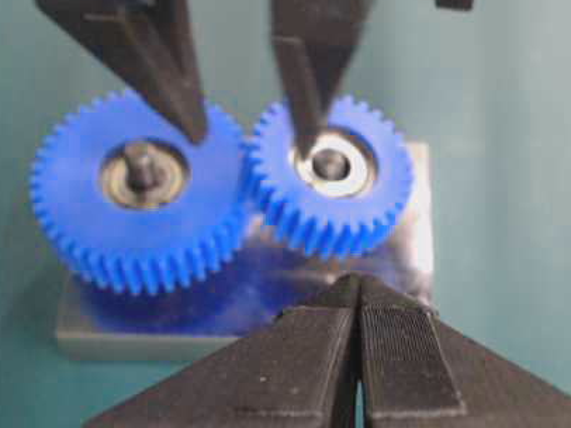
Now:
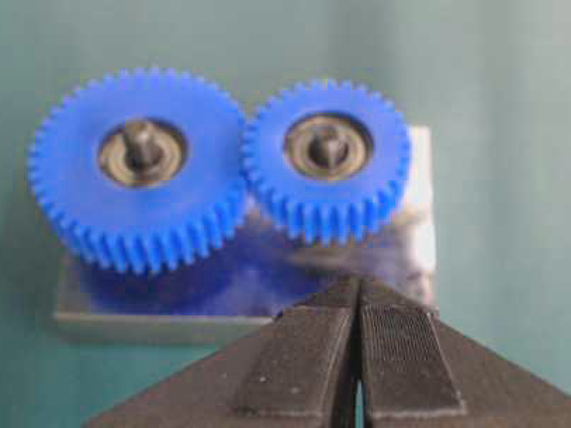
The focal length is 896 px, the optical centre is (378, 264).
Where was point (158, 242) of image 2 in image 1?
[157, 265]
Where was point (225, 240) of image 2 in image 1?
[224, 263]
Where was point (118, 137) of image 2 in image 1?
[119, 159]
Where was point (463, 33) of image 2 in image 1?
[461, 47]
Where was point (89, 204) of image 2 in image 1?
[89, 227]
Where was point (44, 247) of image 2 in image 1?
[45, 266]
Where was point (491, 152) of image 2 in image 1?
[490, 167]
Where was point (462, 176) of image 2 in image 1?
[461, 192]
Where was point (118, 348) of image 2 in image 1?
[120, 367]
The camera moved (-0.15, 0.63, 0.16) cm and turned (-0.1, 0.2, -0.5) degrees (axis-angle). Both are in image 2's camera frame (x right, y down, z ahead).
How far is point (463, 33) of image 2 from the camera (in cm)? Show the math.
In image 1: (461, 47)
Lens distortion: small
With the camera's turn undone = (461, 47) rotated by (0.1, -0.2, 0.5) degrees = (460, 46)
Shift in y = 46 - 33 = 13 px
Pixels from centre = 46 - 264 = -218 px
Depth = (focal length * move down - pixels from centre * move ahead) / shift = (896 * 0.63 - (-218) * 0.16) / 13 = (564.48 - (-34.88)) / 13 = 599.36 / 13 = 46.1 cm
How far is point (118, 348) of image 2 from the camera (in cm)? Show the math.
In image 1: (120, 367)
Lens distortion: small
With the camera's turn undone = (120, 367) rotated by (0.1, -0.2, 0.5) degrees = (116, 363)
Shift in y = 363 - 348 = 15 px
Pixels from centre = 363 - 264 = 99 px
Depth = (focal length * move down - pixels from centre * move ahead) / shift = (896 * 0.63 - 99 * 0.16) / 15 = (564.48 - 15.84) / 15 = 548.64 / 15 = 36.6 cm
